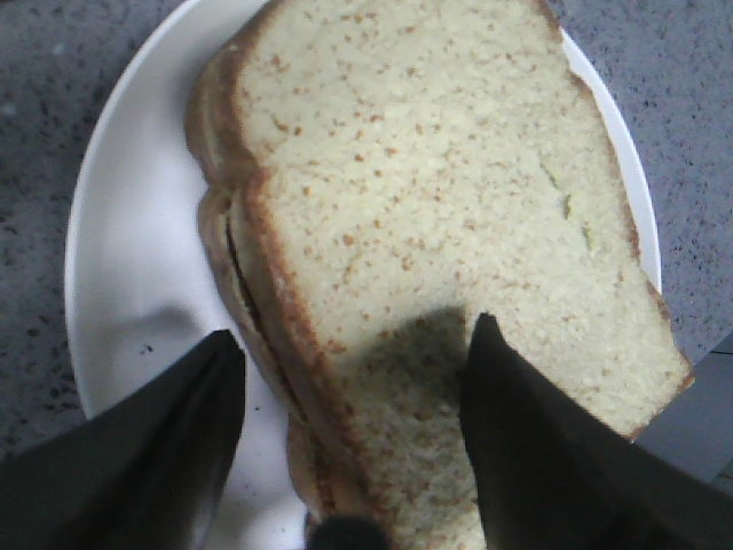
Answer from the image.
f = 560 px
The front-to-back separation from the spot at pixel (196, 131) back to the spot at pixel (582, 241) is 0.025 m.
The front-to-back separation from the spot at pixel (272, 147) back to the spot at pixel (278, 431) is 0.033 m.
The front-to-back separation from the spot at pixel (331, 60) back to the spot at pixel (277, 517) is 0.023 m.
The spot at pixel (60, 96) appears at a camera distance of 0.130 m.
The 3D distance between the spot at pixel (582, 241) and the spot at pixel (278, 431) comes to 0.095 m.
